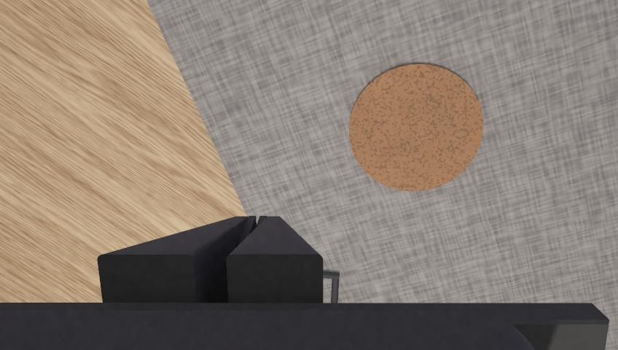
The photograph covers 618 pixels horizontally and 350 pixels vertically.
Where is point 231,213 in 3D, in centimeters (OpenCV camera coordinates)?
(-6.8, 3.4, 43.3)

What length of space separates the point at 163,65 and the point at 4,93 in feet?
0.469

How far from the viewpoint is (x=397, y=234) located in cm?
42.4

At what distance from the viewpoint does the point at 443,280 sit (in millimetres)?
436

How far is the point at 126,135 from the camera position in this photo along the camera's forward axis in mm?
415

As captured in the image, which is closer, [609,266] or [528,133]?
[528,133]

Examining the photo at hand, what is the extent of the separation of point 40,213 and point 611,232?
1.625 ft

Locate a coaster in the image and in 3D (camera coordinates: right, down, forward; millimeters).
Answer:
(415, 127), at (83, -37, 382)

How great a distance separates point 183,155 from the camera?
417 mm

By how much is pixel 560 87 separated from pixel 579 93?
0.048ft

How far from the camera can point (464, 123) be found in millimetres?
377

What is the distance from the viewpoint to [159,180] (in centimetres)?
42.8

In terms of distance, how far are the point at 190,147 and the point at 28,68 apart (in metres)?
0.144

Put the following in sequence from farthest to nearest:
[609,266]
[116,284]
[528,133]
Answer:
[609,266] → [528,133] → [116,284]

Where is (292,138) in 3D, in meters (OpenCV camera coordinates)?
(-0.013, -0.029, 0.401)

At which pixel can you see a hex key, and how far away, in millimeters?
(334, 284), 443 millimeters

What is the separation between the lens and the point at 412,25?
1.175 feet

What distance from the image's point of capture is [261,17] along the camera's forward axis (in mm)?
367

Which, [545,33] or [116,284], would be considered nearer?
[116,284]
